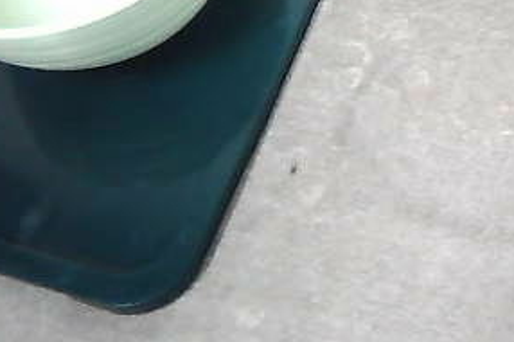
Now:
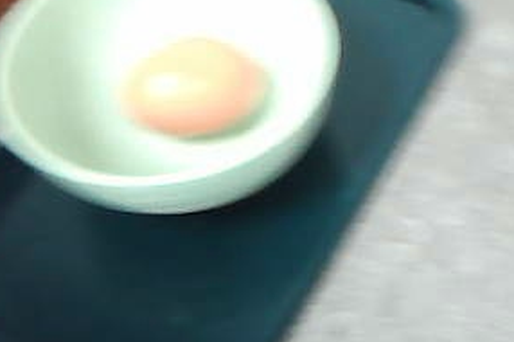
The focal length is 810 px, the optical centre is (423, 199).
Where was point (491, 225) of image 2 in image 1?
[441, 34]
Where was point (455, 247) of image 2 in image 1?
[406, 62]
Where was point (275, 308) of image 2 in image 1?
[223, 153]
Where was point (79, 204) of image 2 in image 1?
out of view
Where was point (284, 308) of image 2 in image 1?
[232, 152]
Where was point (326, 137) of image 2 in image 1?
out of view
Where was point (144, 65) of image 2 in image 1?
out of view
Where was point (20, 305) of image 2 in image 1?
out of view
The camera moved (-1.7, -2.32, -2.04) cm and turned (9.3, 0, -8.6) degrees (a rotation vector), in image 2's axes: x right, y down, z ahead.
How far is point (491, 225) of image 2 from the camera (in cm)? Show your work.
Same point in image 1: (441, 34)
Lens distortion: small
With the camera's turn undone = (441, 34) rotated by (-9.3, 0, 8.6) degrees = (455, 172)
Disparity in y = 172 − 225 = -53 px
Pixels from centre = 172 − 199 = -27 px
Depth = (focal length × move down − pixels from centre × move ahead) / disparity = (810 × (-2.32) − (-27) × (-2.04)) / (-53) = (-1879.2 − 55.08) / (-53) = -1934.28 / (-53) = 36.5 cm
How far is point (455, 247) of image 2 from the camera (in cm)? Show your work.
Same point in image 1: (406, 62)
Lens distortion: small
With the camera's turn undone = (406, 62) rotated by (-9.3, 0, 8.6) degrees = (417, 193)
Disparity in y = 193 − 247 = -54 px
Pixels from centre = 193 − 199 = -6 px
Depth = (focal length × move down − pixels from centre × move ahead) / disparity = (810 × (-2.32) − (-6) × (-2.04)) / (-54) = (-1879.2 − 12.24) / (-54) = -1891.44 / (-54) = 35.0 cm
